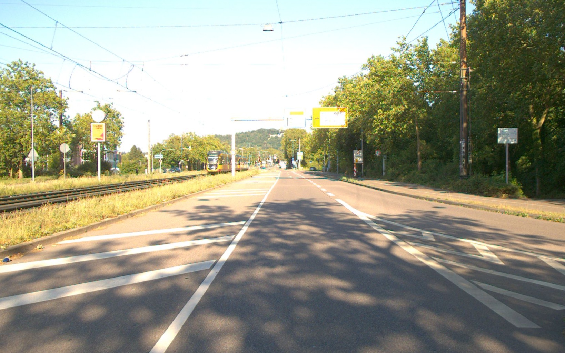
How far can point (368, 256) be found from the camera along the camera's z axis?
9559 mm

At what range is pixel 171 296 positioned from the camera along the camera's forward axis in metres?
6.59

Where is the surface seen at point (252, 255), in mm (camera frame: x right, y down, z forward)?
(-517, 1284, 9593)

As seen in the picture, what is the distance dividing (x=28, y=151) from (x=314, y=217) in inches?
2376

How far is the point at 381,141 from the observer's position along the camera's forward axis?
58.1 meters

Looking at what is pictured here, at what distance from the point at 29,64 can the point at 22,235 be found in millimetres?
66085

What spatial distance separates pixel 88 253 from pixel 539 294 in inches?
285

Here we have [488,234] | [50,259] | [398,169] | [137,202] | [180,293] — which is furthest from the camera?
[398,169]

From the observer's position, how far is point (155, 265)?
28.7 ft

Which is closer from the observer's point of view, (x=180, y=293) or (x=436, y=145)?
(x=180, y=293)

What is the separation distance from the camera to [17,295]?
21.9ft

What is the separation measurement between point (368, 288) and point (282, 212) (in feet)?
38.2

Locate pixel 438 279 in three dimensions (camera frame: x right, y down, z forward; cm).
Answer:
(214, 134, 756)

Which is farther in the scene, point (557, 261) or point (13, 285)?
point (557, 261)

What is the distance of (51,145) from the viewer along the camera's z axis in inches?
2686

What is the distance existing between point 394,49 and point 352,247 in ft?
124

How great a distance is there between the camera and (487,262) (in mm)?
9130

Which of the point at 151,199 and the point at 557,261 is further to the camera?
the point at 151,199

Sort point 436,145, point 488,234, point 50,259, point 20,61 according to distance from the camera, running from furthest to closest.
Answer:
point 20,61, point 436,145, point 488,234, point 50,259

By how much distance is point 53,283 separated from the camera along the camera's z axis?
7.32 metres

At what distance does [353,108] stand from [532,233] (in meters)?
42.4

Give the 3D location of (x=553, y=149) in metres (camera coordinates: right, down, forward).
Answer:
(19.24, -1.82, 38.75)

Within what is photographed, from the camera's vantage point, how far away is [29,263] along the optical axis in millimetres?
8669
